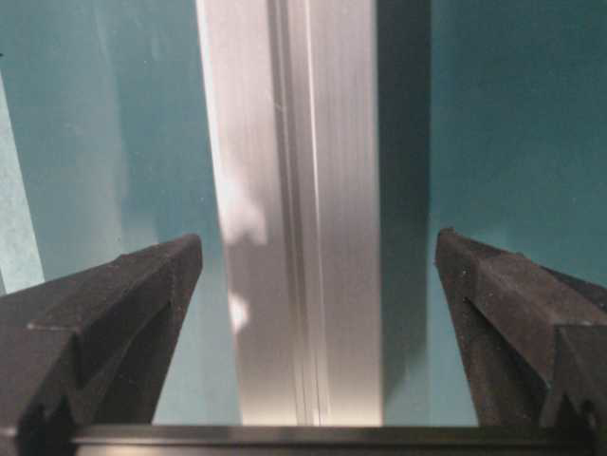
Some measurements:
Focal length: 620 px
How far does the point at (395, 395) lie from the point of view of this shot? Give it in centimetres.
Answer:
18.9 cm
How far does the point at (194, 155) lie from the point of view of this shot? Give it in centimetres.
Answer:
16.3 cm
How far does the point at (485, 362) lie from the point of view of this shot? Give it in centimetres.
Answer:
12.7 cm
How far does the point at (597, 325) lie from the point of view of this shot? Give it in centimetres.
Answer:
9.0 cm
